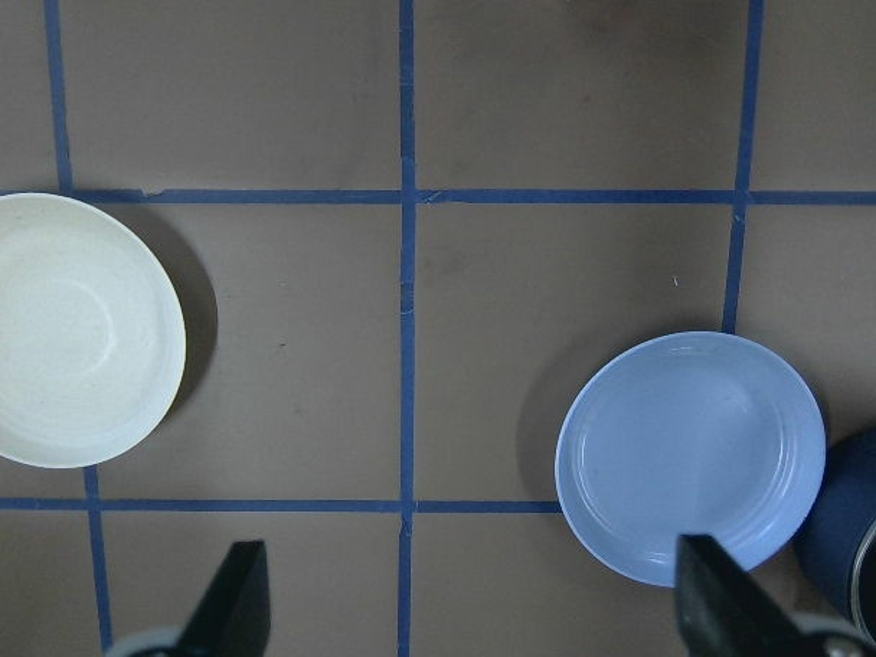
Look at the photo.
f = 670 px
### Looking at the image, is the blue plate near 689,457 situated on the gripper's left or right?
Right for the blue plate near 689,457.

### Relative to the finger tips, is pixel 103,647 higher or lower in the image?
Pixel 103,647 is lower in the image.

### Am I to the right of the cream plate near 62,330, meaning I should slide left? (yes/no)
yes

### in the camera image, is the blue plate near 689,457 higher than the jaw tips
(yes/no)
Yes.

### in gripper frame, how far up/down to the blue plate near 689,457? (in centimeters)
It's 9 cm down.

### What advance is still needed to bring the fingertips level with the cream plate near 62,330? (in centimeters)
Approximately 34 cm.

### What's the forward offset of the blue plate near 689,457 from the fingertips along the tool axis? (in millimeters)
Around 344 mm to go.

